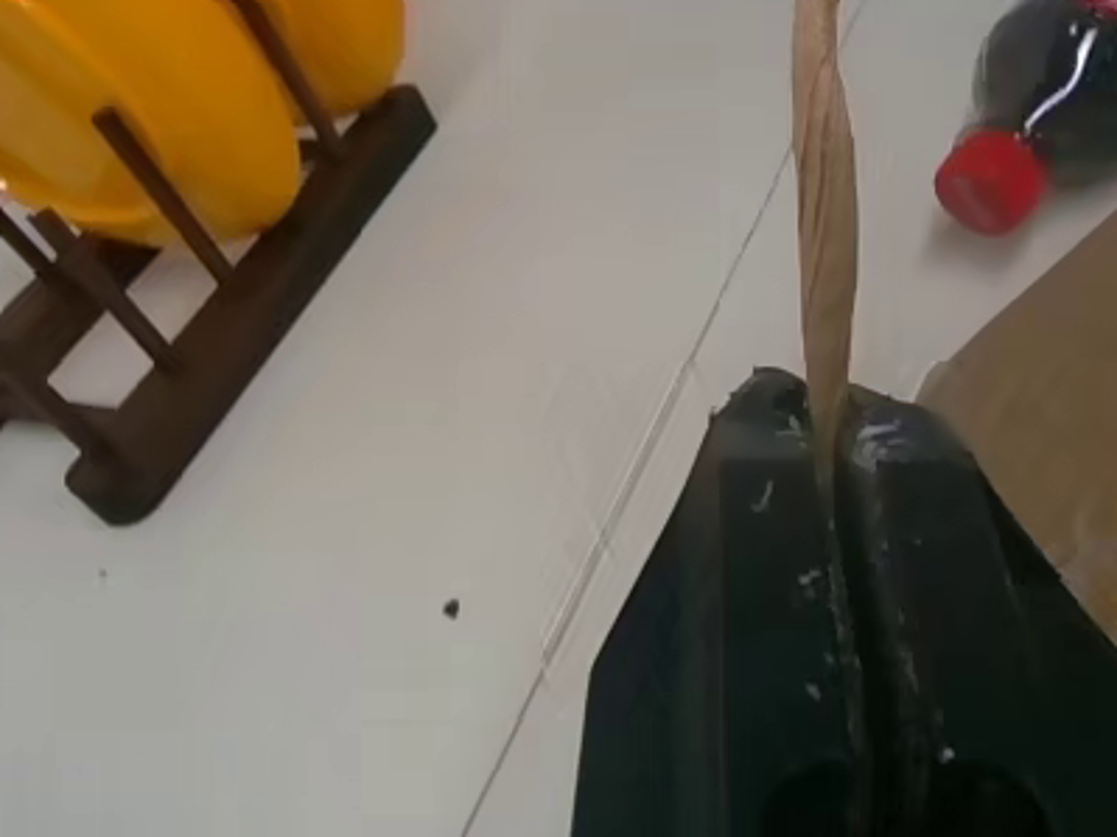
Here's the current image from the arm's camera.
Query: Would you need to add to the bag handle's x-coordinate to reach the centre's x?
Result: No
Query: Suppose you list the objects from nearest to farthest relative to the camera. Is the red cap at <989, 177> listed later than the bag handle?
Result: Yes
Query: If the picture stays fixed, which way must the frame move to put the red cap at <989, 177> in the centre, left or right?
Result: Right
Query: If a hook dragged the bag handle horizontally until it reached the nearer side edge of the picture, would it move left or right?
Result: Right
